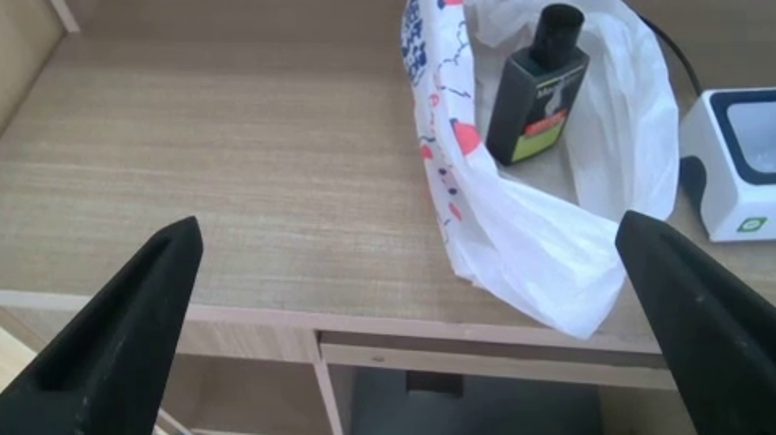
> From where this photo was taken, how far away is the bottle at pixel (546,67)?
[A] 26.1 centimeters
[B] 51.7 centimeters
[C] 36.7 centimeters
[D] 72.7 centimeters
C
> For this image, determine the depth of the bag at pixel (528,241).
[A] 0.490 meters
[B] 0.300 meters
B
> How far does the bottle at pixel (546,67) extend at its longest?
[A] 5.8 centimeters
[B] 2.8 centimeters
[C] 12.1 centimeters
C
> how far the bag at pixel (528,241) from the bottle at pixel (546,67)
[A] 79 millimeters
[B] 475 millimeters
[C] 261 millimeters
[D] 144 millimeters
D
